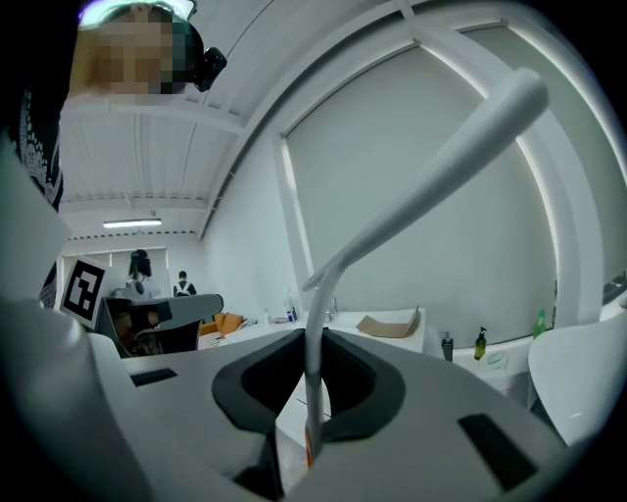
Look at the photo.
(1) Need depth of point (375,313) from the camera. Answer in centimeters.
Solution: approximately 69.3 cm
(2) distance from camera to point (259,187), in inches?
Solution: approximately 53.8 in
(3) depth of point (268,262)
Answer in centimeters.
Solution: approximately 129.9 cm
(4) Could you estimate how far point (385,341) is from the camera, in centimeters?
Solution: approximately 49.5 cm
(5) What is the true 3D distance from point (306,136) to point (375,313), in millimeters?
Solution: approximately 1490 mm
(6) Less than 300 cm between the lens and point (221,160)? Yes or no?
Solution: yes
